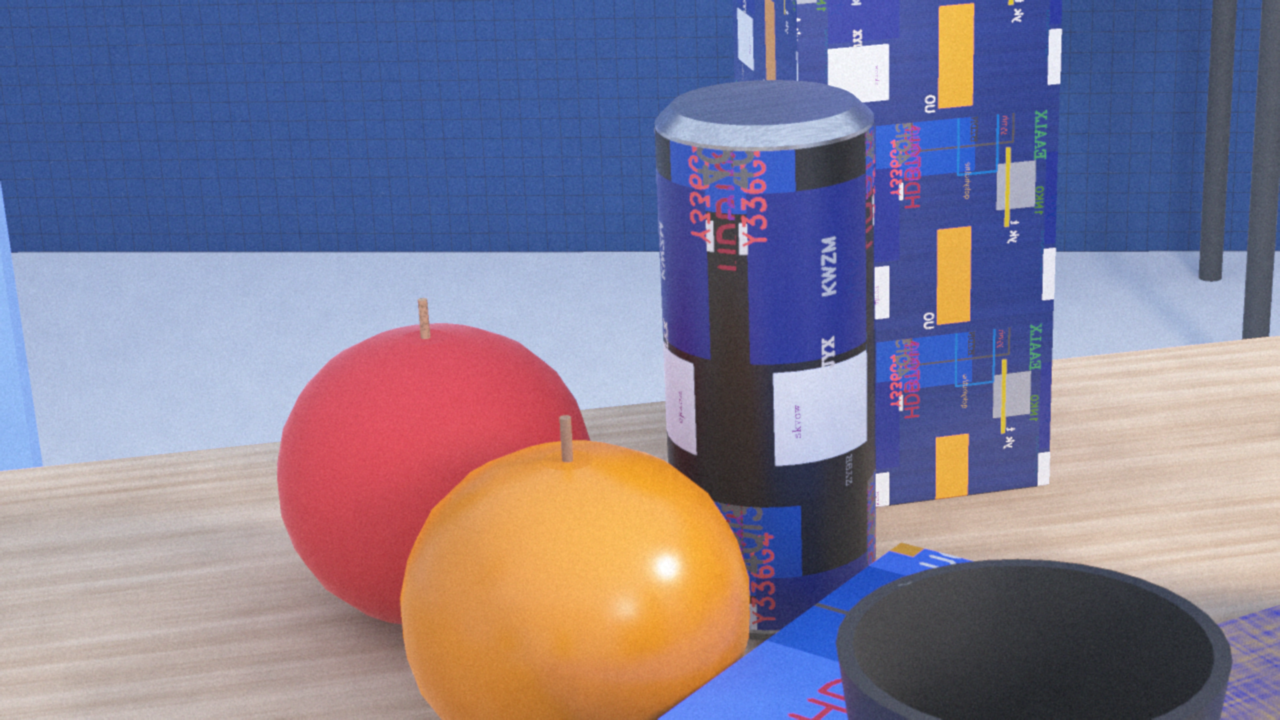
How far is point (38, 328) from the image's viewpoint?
105.26 inches

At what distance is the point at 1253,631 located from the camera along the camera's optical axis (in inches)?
21.44

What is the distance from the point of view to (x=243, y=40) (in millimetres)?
2826

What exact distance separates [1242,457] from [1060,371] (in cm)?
8.6

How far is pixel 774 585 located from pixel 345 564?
0.106 m

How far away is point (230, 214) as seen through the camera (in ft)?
9.562

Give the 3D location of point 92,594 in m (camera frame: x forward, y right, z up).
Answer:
(0.592, -0.149, -0.064)

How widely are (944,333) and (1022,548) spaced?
6.4cm

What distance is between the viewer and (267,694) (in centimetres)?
53.6

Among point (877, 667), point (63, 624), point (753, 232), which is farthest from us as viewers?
point (63, 624)

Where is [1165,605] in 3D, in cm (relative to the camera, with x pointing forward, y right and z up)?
(39.4, 9.5, -4.4)

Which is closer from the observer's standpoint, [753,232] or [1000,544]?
[753,232]

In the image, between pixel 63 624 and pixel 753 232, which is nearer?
pixel 753 232

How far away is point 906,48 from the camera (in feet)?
1.895

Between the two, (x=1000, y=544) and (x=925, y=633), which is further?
(x=1000, y=544)

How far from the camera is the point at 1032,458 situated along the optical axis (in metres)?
0.628

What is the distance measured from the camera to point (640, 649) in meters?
0.456

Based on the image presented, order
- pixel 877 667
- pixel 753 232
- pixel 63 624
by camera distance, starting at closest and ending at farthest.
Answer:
pixel 877 667, pixel 753 232, pixel 63 624

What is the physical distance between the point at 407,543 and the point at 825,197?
13.1cm

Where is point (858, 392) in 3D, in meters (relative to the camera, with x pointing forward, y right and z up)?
(0.534, 0.054, -0.008)

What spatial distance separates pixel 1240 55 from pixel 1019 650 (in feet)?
7.858

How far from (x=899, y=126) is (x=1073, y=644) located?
0.211 meters

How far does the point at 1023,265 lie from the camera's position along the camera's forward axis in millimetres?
606
